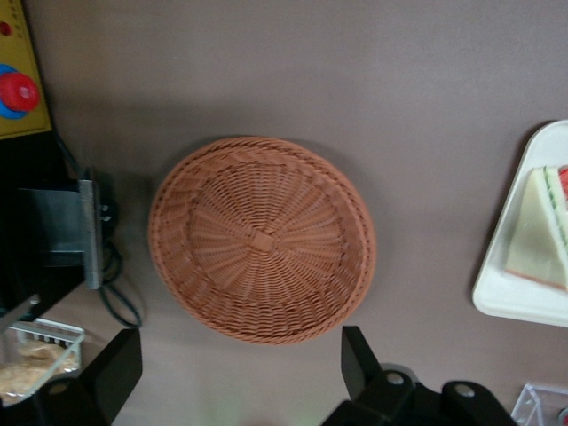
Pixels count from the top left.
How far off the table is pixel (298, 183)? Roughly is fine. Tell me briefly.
Relative to the table, the height of pixel (298, 183) is 15 mm.

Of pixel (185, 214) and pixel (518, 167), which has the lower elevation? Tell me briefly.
The one that's lower is pixel (518, 167).

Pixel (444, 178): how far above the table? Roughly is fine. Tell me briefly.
Pixel (444, 178) is 0 mm above the table.

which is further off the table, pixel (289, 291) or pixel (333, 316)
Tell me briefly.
Of pixel (289, 291) and pixel (333, 316), pixel (333, 316) is higher.

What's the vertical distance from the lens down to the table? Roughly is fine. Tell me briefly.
The camera is 435 mm above the table.

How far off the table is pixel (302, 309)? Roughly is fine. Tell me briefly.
Pixel (302, 309) is 29 mm above the table.

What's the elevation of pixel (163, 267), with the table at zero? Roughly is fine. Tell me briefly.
Measured up from the table, pixel (163, 267) is at 55 mm.

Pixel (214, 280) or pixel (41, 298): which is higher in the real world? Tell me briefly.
Of pixel (214, 280) and pixel (41, 298), pixel (41, 298) is higher.

